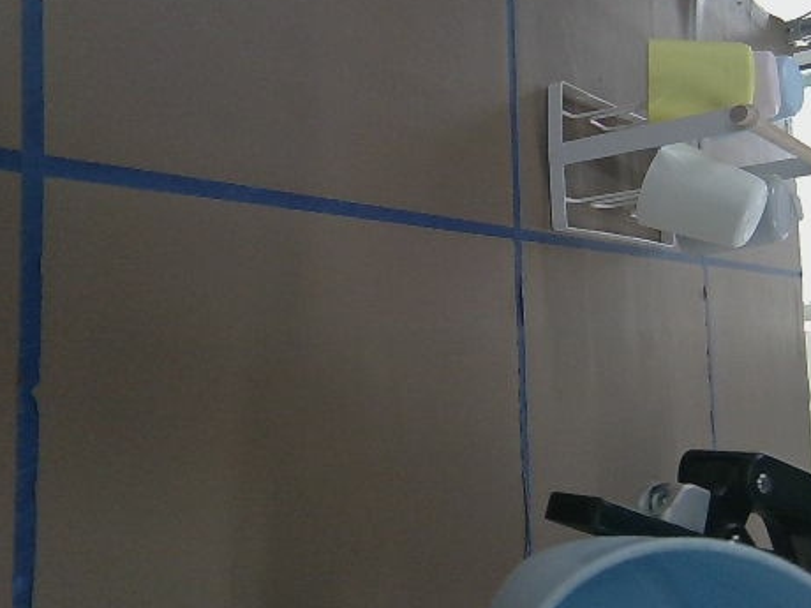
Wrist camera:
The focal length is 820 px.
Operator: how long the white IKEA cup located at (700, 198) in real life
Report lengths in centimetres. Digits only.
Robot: 9.2
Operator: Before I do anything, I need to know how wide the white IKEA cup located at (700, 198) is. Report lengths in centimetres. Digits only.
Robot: 6.1
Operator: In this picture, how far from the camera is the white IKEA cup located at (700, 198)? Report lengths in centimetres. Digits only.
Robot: 63.6
